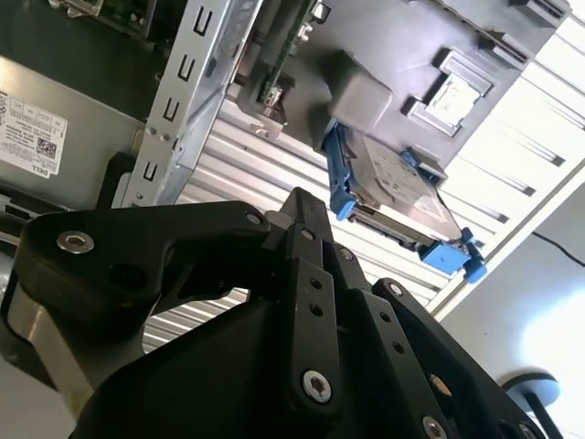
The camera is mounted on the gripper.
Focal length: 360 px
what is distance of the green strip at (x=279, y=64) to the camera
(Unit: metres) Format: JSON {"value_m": 0.256}
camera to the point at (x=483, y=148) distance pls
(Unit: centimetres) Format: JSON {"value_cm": 36.8}
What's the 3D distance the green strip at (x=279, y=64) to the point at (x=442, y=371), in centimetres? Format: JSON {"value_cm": 22.7}
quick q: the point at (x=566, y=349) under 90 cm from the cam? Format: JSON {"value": false}
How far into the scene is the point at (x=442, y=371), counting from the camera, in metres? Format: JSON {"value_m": 0.090}
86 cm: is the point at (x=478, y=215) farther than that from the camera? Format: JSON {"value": false}
